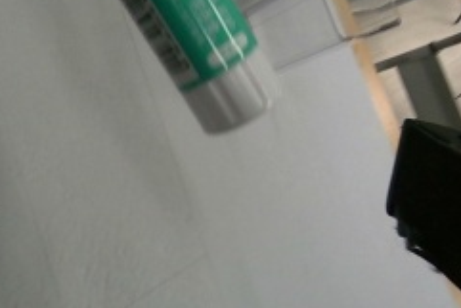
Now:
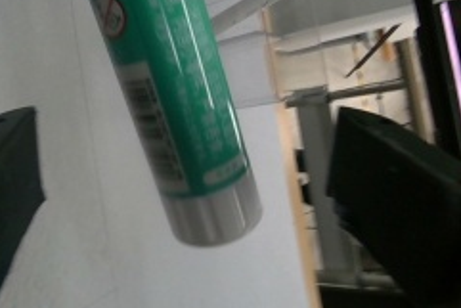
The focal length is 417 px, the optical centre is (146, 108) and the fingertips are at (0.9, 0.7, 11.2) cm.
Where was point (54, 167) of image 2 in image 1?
[126, 143]
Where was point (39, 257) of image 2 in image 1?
[125, 226]
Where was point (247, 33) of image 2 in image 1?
out of view
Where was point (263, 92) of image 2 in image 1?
[326, 37]
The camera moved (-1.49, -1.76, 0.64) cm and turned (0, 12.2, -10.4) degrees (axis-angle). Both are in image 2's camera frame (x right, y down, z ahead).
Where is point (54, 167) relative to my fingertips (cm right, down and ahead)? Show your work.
In image 1: (126, 143)
Lens distortion: small
Corrected for the turn = (126, 143) rotated by (0, -12.2, 10.4) degrees = (29, 132)
Disparity in y = 132 - 167 = -35 px
Pixels from centre = 132 - 108 = 24 px
Depth = (focal length * move down - pixels from centre * move ahead) / disparity = (417 * (-1.76) - 24 * 0.64) / (-35) = (-733.92 - 15.36) / (-35) = -749.28 / (-35) = 21.4 cm
Right of the camera = (x - centre x) * depth / focal length = (54 - 146) * 21.4 / 417 = -4.7 cm
Down from the camera = (y - centre y) * depth / focal length = (167 - 108) * 21.4 / 417 = 3.0 cm
Offset = (right, down, depth) - fingertips = (-4.7, 3.0, 21.4) - (0.9, 0.7, 11.2) = (-5.6, 2.3, 10.2) cm
If I closed now, would that point be between the fingertips? no
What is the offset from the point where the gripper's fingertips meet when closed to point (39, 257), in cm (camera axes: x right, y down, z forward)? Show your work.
In image 1: (125, 226)
Lens distortion: small
Corrected for the turn = (125, 226) rotated by (0, -12.2, 10.4) degrees = (12, 216)
Disparity in y = 216 - 257 = -41 px
Pixels from centre = 216 - 108 = 108 px
Depth = (focal length * move down - pixels from centre * move ahead) / disparity = (417 * (-1.76) - 108 * 0.64) / (-41) = (-733.92 - 69.12) / (-41) = -803.04 / (-41) = 19.6 cm
Right of the camera = (x - centre x) * depth / focal length = (39 - 146) * 19.6 / 417 = -5.0 cm
Down from the camera = (y - centre y) * depth / focal length = (257 - 108) * 19.6 / 417 = 7.0 cm
Offset = (right, down, depth) - fingertips = (-5.0, 7.0, 19.6) - (0.9, 0.7, 11.2) = (-5.9, 6.3, 8.4) cm
If I closed now, would that point be between the fingertips? no
